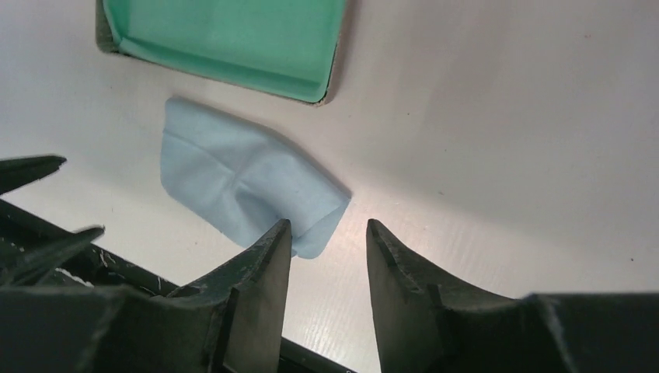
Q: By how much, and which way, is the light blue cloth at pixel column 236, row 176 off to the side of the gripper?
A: From here, 0.06 m left.
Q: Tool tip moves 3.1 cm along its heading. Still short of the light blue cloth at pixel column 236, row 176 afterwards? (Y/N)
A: Y
